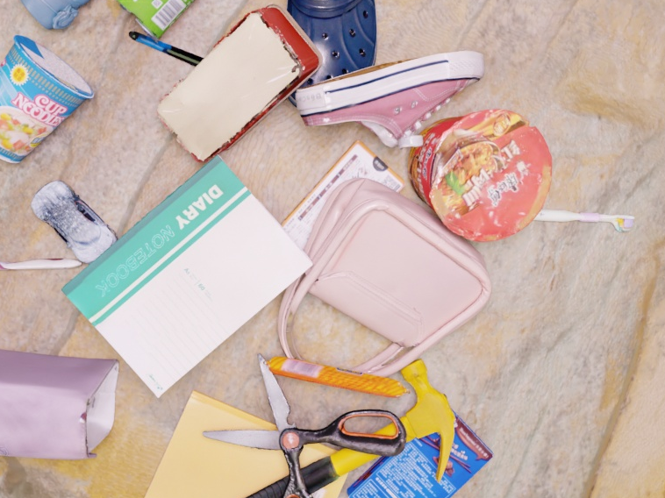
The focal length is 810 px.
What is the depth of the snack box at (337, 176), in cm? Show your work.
Opposite edges: (382, 160), (302, 248)
True span across the line of sight ≈ 13.5 cm
Apparent span = √((382 - 302)² + (248 - 160)²) = 119 px
Distance from the camera = focal length · true span / apparent span = 810 · 13.5 / 119 = 91.9 cm
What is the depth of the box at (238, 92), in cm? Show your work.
Opposite edges: (175, 137), (301, 28)
True span across the line of sight ≈ 17.3 cm
Apparent span = √((301 - 175)² + (137 - 28)²) = 167 px
Distance from the camera = focal length · true span / apparent span = 810 · 17.3 / 167 = 83.9 cm
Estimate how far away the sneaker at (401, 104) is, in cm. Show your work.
Opposite edges: (296, 109), (484, 71)
True span across the line of sight ≈ 20.1 cm
Apparent span = √((484 - 296)² + (109 - 71)²) = 192 px
Distance from the camera = focal length · true span / apparent span = 810 · 20.1 / 192 = 84.8 cm
